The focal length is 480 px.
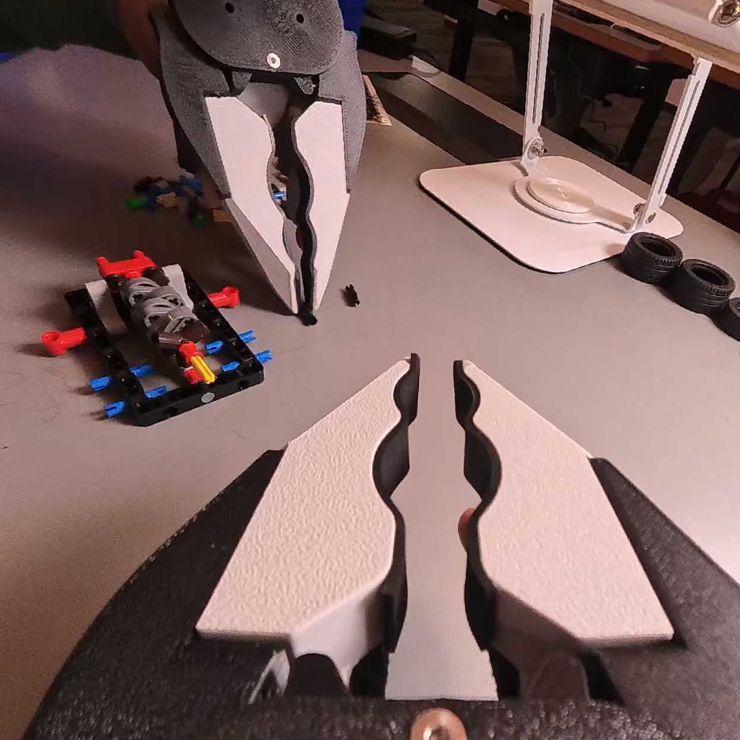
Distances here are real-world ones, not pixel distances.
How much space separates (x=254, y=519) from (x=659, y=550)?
0.217 ft

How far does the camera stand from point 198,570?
0.07m

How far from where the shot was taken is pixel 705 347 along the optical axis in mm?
300

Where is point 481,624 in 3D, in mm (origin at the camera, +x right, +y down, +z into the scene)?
(19, 41, 72)

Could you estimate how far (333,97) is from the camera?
0.25m

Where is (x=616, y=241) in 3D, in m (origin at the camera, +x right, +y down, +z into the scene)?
(0.215, -0.111, 0.389)

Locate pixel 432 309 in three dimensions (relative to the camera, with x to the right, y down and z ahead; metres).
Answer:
(0.043, -0.037, 0.297)

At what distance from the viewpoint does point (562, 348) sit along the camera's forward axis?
0.28 m

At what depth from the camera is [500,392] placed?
0.365ft

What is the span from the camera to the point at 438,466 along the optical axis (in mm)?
212

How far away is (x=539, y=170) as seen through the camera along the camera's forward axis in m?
0.47

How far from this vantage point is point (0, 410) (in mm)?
217

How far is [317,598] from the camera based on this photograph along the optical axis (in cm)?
6.7
